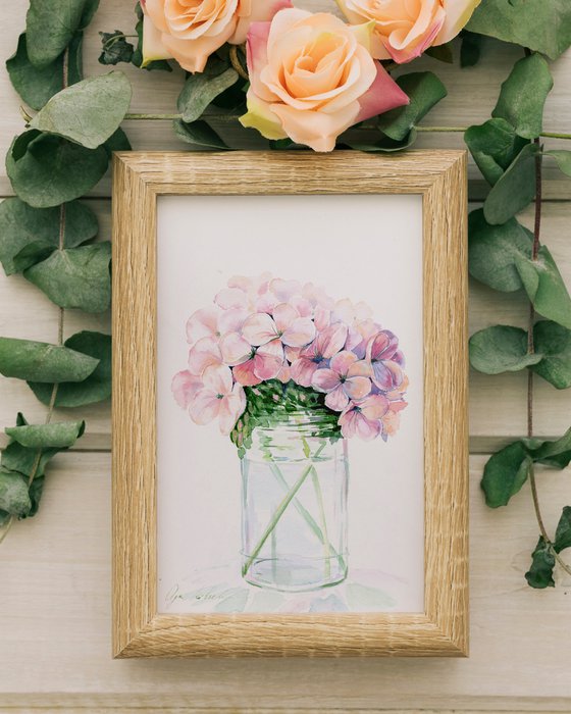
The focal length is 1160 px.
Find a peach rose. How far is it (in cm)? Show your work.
Location: (313, 78)
Edges: (248, 65), (407, 98)
Size in the image = √((407 − 248)² + (98 − 65)²) = 162 px
Actual size ≈ 5.9 cm
Depth = focal length × actual size ÷ size in the image = 1160 × 5.9 ÷ 162 = 42.2 cm
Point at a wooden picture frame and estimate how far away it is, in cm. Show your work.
Location: (438, 404)
Edges: (288, 155), (296, 653)
Size in the image = √((296 − 288)² + (653 − 155)²) = 498 px
Actual size ≈ 18.8 cm
Depth = focal length × actual size ÷ size in the image = 1160 × 18.8 ÷ 498 = 43.8 cm
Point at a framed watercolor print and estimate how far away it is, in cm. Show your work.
Location: (289, 404)
Edges: (289, 155), (289, 653)
Size in the image = 653 − 155 = 498 px
Actual size ≈ 18.9 cm
Depth = focal length × actual size ÷ size in the image = 1160 × 18.9 ÷ 498 = 44.0 cm
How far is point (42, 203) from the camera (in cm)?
44.2
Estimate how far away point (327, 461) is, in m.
0.445
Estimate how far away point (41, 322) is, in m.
0.466
